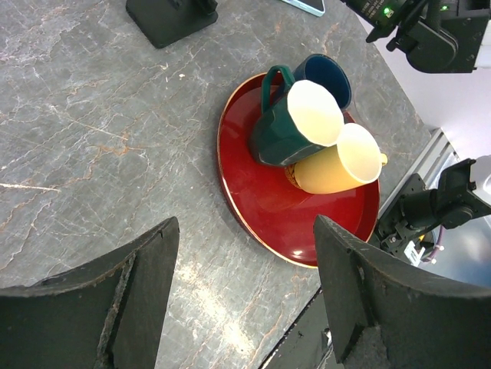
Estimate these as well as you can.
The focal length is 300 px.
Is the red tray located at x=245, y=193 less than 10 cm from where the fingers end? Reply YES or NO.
NO
